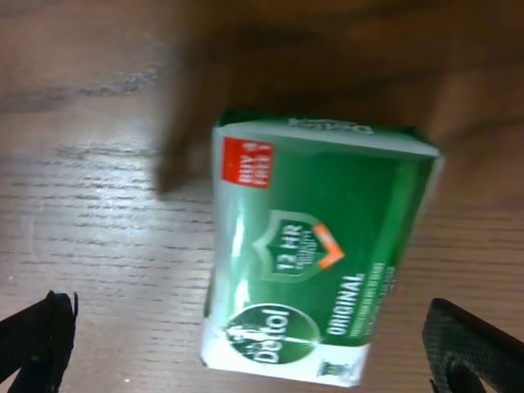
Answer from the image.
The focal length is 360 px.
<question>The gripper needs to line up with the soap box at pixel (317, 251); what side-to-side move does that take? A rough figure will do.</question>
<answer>Right 0.02 m.</answer>
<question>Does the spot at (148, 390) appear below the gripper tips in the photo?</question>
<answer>Yes.</answer>
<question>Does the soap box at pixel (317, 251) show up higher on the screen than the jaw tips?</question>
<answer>Yes.</answer>
